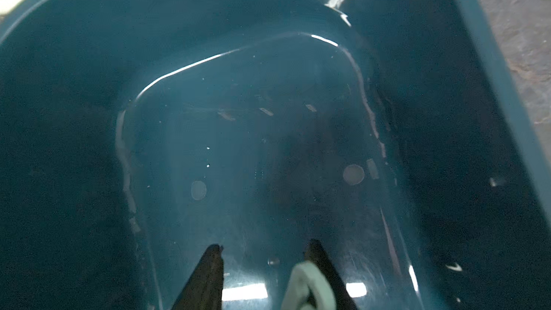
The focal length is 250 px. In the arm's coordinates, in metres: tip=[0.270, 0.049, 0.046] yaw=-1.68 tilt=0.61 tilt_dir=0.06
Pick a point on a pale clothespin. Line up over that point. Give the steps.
Pale clothespin: at (307, 296)
Going straight down, the gripper lands at: (278, 238)
Offset right in the image ≈ 0.011 m
Offset up in the image ≈ -0.001 m
Image right, in the arm's axes = (cos(yaw), sin(yaw)) = (cos(-1.68), sin(-1.68)) = (-0.109, -0.994)
Image up, in the arm's axes = (-sin(yaw), cos(yaw)) = (0.994, -0.109)
Move = offset right * image right + offset up * image up = 0.011 * (-0.109, -0.994) + (-0.001) * (0.994, -0.109) = (-0.002, -0.011) m
Goal = tip + move = (0.270, 0.049) + (-0.002, -0.011) = (0.268, 0.038) m
Length of the move = sqrt((-0.002)^2 + (-0.011)^2) = 0.011 m
Already lined up (within 0.02 m)? 0.011 < 0.02, so yes
